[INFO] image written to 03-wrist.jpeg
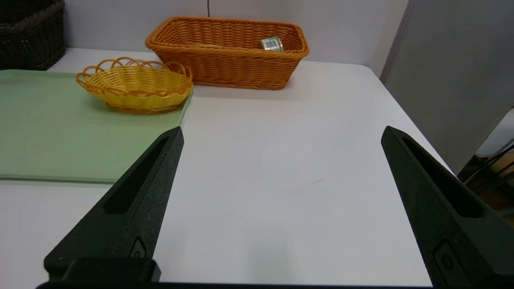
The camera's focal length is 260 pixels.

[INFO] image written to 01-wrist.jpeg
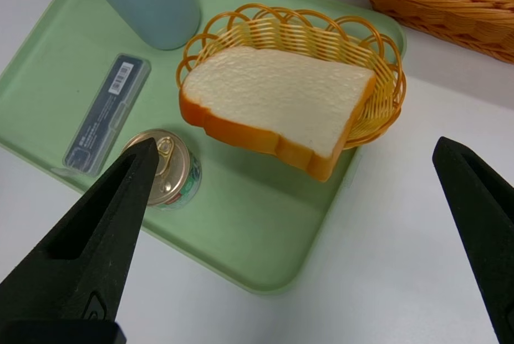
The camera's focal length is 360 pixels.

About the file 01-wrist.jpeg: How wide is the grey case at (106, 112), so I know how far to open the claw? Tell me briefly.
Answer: My estimate is 3.7 centimetres.
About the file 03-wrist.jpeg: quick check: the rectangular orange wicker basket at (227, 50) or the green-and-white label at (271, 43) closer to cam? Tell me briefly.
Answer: The rectangular orange wicker basket.
